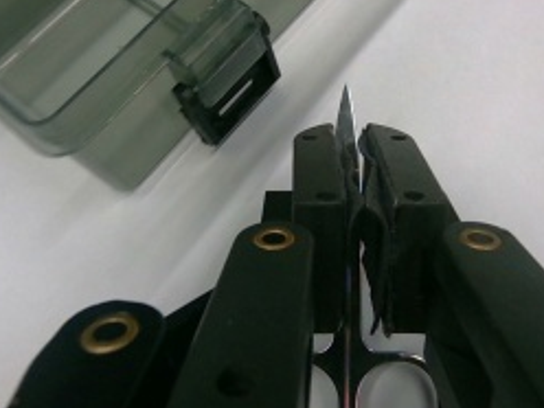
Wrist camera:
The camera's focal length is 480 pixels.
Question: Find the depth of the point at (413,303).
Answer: approximately 8.4 centimetres

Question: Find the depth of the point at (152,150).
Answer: approximately 12.3 centimetres

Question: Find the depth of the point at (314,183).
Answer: approximately 8.8 centimetres

